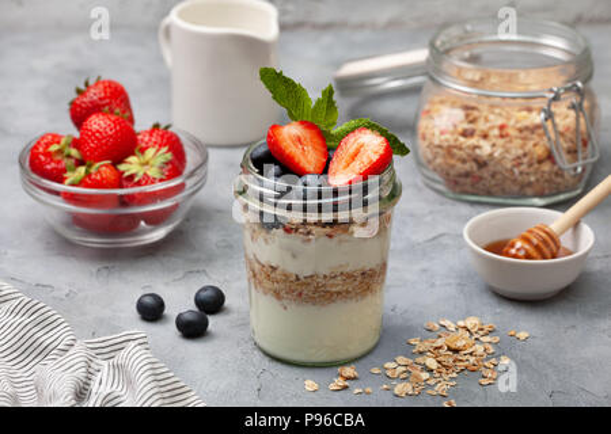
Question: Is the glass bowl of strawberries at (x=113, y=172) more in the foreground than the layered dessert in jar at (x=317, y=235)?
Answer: no

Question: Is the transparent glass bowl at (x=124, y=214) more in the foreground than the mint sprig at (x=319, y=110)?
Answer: no

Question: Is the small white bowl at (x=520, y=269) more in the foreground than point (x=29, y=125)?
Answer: yes

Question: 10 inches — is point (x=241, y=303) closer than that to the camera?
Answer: no

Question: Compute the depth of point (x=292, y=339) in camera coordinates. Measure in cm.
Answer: 78.0 centimeters

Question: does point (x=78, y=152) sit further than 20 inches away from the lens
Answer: yes

